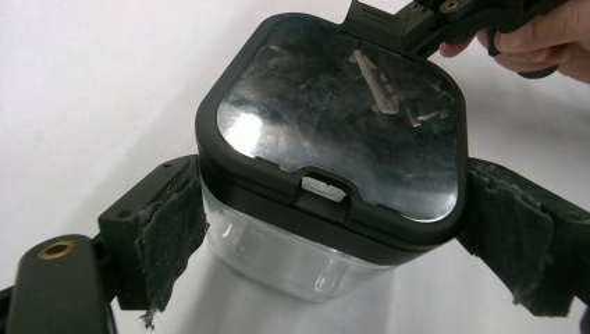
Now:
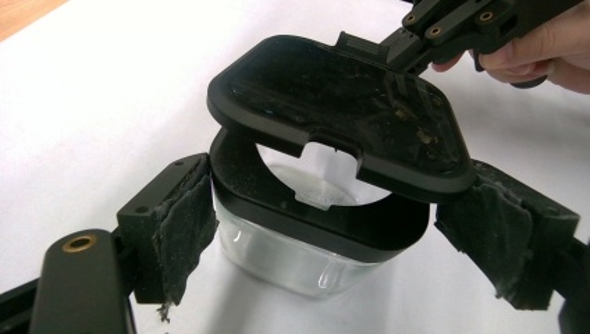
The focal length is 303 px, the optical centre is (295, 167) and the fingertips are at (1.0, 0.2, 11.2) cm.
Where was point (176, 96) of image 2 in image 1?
[170, 82]
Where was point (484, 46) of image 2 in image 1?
[505, 23]
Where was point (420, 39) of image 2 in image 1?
[434, 15]
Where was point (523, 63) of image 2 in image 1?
[543, 46]
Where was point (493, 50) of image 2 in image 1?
[513, 29]
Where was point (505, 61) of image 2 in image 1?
[524, 44]
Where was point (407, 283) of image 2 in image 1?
[411, 286]
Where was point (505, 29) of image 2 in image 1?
[529, 5]
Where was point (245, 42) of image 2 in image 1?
[241, 24]
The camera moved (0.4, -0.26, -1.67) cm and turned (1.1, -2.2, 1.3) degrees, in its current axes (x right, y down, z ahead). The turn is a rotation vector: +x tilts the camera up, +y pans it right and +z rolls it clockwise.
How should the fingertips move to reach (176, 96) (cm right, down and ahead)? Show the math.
In image 1: (170, 82)
Lens distortion: small
Corrected for the turn = (170, 82) rotated by (-1.1, 2.2, -1.3) degrees = (182, 92)
Parallax in x = 182 − 176 = 6 px, too small to triangulate
Depth ≈ 21.6 cm
Right of the camera = (x − centre x) × depth / focal length = (176 − 295) × 21.6 / 303 = -8.5 cm
Down from the camera = (y − centre y) × depth / focal length = (96 − 167) × 21.6 / 303 = -5.1 cm
Offset = (right, down, depth) − fingertips = (-8.5, -5.1, 21.6) − (1.0, 0.2, 11.2) = (-9.5, -5.3, 10.4) cm
Would the fingertips close on that exact spot? no
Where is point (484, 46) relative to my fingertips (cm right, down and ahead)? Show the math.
In image 1: (505, 23)
Lens distortion: small
Corrected for the turn = (505, 23) rotated by (-1.1, 2.2, -1.3) degrees = (517, 21)
Parallax in x = 517 − 484 = 33 px
Pixels from centre = 517 − 295 = 222 px
Depth = (focal length × move right − pixels from centre × move ahead) / parallax = (303 × 0.4 − 222 × (-1.67)) / 33 = (121.2 − (-370.74)) / 33 = 491.94 / 33 = 14.9 cm
Right of the camera = (x − centre x) × depth / focal length = (484 − 295) × 14.9 / 303 = 9.3 cm
Down from the camera = (y − centre y) × depth / focal length = (46 − 167) × 14.9 / 303 = -6.0 cm
Offset = (right, down, depth) − fingertips = (9.3, -6.0, 14.9) − (1.0, 0.2, 11.2) = (8.3, -6.2, 3.7) cm
Would the fingertips close on that exact spot? no
